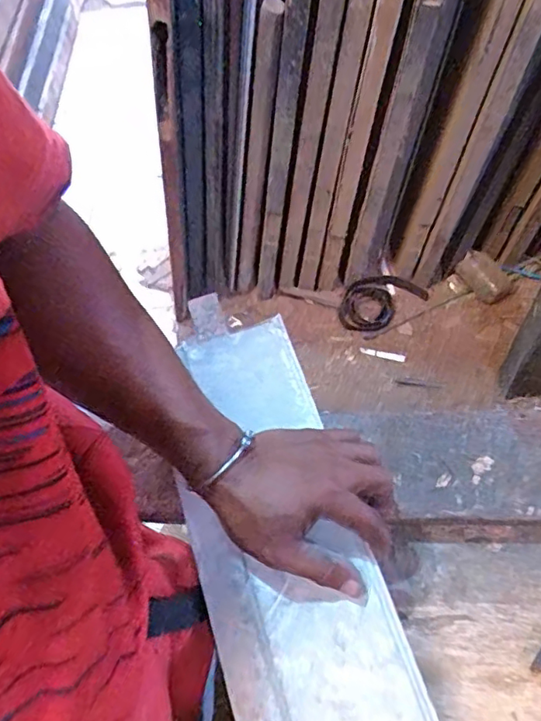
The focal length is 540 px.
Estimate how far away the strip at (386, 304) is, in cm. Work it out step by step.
Endpoints: (344, 328), (412, 282)
Actual size ≈ 21.8 cm
Size in the image = √((412 - 344)² + (328 - 282)²) = 82 px
Distance from the camera = focal length × actual size / size in the image = 540 × 21.8 / 82 = 143.6 cm
